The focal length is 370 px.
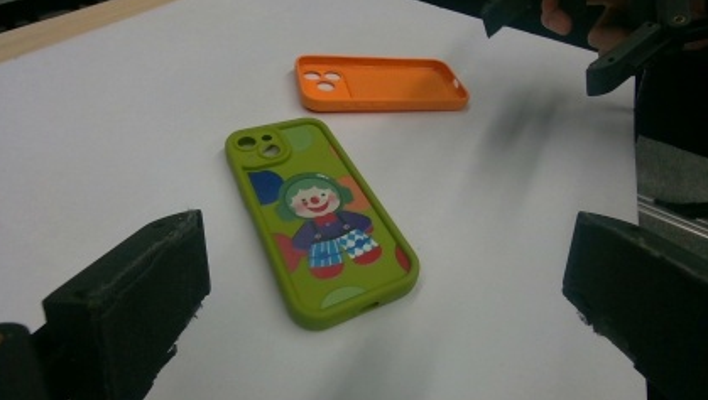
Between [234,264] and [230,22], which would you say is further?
[230,22]

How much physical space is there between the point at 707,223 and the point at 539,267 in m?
1.487

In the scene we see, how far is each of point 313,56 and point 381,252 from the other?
218 mm

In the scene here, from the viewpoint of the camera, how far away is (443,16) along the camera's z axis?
0.471 meters

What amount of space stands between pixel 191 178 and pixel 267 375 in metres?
0.137

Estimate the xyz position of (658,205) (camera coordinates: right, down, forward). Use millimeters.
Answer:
(1055, 18, 1263)

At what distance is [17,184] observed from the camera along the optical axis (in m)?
0.219

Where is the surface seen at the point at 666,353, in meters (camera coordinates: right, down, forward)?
(0.056, 0.027, 0.065)

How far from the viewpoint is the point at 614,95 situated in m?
0.389

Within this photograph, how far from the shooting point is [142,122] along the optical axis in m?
0.270

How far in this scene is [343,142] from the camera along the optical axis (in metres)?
0.283

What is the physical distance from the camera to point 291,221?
212 millimetres

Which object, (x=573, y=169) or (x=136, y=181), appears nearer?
(x=136, y=181)

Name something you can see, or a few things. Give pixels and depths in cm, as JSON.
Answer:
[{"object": "case", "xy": [321, 223], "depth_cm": 21.4}]

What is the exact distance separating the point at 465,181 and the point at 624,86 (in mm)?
280

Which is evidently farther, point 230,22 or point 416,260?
point 230,22

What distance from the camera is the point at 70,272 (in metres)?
0.187

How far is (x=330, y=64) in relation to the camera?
0.350 m
